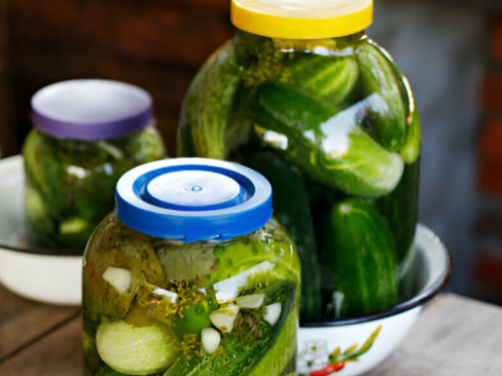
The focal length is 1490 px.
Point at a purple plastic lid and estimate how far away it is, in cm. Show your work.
Location: (92, 109)
Edges: (32, 110), (151, 109)
Span in the image = √((151 − 32)² + (110 − 109)²) = 119 px
Actual span ≈ 8.9 cm
Depth = focal length × actual span / span in the image = 1490 × 8.9 / 119 = 111.4 cm
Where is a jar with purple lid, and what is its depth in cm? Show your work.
Location: (82, 155)
Edges: (39, 246), (117, 83)
Span in the image = √((117 − 39)² + (246 − 83)²) = 181 px
Actual span ≈ 13.5 cm
Depth = focal length × actual span / span in the image = 1490 × 13.5 / 181 = 111.1 cm
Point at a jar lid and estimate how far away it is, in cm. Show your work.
Location: (193, 199)
Edges: (115, 197), (270, 201)
Span in the image = √((270 − 115)² + (201 − 197)²) = 155 px
Actual span ≈ 9.1 cm
Depth = focal length × actual span / span in the image = 1490 × 9.1 / 155 = 87.5 cm
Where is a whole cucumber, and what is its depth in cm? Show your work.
Location: (294, 223)
Edges: (274, 153), (319, 315)
Span in the image = √((319 − 274)² + (315 − 153)²) = 168 px
Actual span ≈ 11.1 cm
Depth = focal length × actual span / span in the image = 1490 × 11.1 / 168 = 98.4 cm
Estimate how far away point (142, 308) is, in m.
0.881
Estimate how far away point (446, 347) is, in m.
1.092
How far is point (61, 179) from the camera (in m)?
1.116
